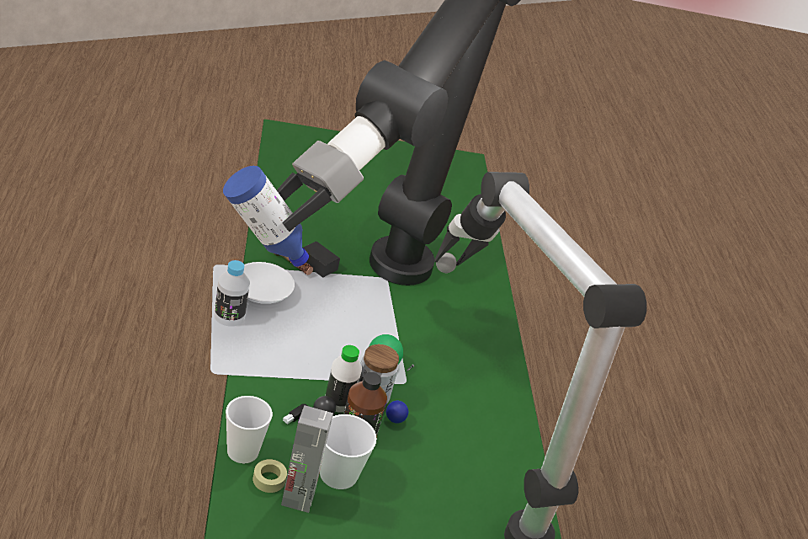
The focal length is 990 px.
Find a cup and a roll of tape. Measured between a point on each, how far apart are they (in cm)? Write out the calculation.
Cup: at (348, 442), depth ≈ 164.7 cm
Roll of tape: at (267, 482), depth ≈ 157.4 cm
Gap across the image ≈ 13.5 cm
Depth gap = 164.7 - 157.4 = 7.3 cm
Total distance = sqrt(gap across the image^2 + depth gap^2) = sqrt(13.5^2 + 7.3^2) = 15.3 cm
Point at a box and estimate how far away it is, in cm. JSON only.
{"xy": [321, 259], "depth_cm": 203.7}
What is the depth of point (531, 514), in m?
1.553
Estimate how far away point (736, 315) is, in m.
3.697
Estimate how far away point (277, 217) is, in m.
1.530
